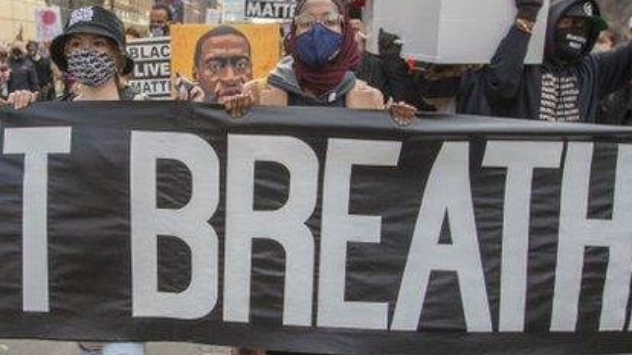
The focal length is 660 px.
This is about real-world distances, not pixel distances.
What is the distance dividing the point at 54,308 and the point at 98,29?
1205 millimetres

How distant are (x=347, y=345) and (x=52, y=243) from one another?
1.25m

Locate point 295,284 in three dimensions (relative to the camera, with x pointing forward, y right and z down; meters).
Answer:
(2.58, -0.09, 0.42)

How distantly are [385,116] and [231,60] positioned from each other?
2.59 metres

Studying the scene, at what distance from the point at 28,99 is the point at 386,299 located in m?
1.66

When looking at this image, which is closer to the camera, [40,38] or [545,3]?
[545,3]

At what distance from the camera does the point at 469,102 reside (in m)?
3.68

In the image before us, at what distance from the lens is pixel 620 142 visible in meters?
2.70

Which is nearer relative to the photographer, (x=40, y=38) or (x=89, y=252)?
(x=89, y=252)

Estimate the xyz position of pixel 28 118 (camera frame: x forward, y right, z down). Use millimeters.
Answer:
(2583, -1181, -244)

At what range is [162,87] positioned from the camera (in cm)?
901

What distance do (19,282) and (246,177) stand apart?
1.04m

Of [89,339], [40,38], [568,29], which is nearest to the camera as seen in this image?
[89,339]

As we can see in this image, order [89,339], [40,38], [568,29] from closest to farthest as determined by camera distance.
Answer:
[89,339] → [568,29] → [40,38]

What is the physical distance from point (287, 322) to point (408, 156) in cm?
79

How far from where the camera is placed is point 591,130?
267 cm

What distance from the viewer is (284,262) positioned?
258 cm

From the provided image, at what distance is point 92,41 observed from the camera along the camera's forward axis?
2855mm

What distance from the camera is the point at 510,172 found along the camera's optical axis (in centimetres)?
268

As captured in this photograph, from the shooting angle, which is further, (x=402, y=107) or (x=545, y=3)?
(x=545, y=3)

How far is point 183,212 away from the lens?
2550 millimetres

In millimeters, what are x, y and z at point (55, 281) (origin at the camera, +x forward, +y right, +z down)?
(2556, -1068, 425)

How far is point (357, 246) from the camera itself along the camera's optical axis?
260 centimetres
